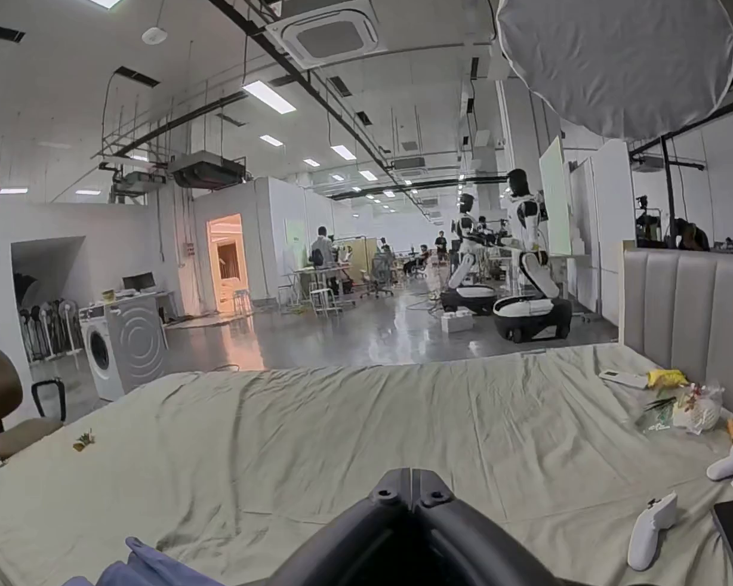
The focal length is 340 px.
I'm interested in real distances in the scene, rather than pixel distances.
Between the spot at 162,301 and the spot at 662,119, the distance is 8.61 m.
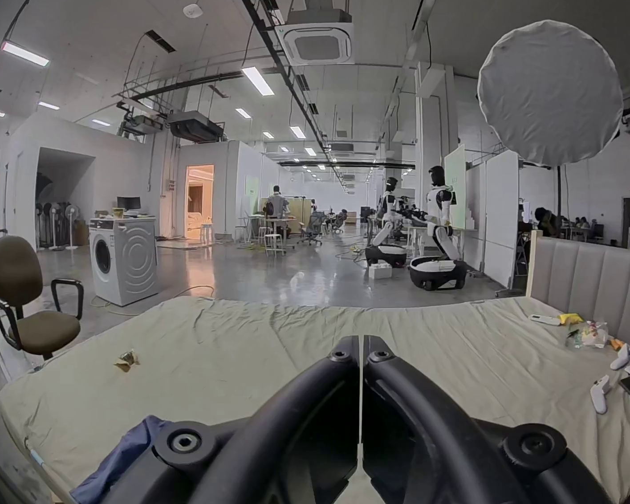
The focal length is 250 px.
Between the spot at 341,255 and the spot at 181,305, the distance is 4.45 m.
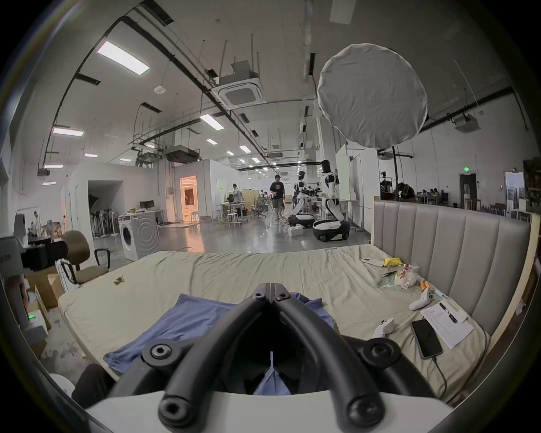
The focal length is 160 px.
Between the spot at 197,219 and the spot at 347,170, the distance is 6.70 m.
